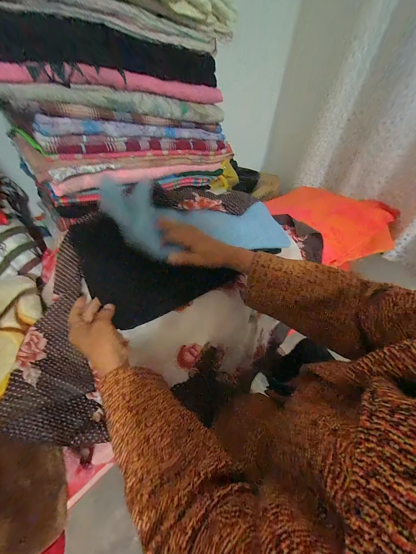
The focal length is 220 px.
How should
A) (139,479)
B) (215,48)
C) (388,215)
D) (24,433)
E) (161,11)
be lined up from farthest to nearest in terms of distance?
(388,215), (215,48), (161,11), (24,433), (139,479)

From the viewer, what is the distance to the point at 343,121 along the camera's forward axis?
884 millimetres

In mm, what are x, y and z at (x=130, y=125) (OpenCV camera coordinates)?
(-184, -361, 518)

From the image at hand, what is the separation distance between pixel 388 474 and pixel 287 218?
0.78 metres

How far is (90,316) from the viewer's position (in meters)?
0.37

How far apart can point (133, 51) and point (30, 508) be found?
2.759 feet

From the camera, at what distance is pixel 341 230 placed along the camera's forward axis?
1080 mm

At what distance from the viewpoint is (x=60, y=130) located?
45.2 cm

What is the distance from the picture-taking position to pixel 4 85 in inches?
15.16

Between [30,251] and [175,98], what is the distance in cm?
53.9

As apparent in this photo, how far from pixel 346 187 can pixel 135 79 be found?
96.3 cm

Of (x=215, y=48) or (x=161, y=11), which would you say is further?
(x=215, y=48)

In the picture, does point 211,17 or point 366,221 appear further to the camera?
point 366,221

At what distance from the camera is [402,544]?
0.298 feet

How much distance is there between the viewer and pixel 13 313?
1.398 ft

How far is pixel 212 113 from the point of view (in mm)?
621

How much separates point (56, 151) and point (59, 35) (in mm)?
189

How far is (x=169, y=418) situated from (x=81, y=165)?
0.54m

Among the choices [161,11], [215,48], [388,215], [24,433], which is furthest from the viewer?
[388,215]

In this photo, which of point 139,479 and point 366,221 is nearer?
point 139,479

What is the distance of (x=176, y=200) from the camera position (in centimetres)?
48.3

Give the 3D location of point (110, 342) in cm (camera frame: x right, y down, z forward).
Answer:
(-14.3, 9.7, 32.1)

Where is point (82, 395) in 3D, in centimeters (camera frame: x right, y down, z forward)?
(-21.3, 20.3, 37.1)
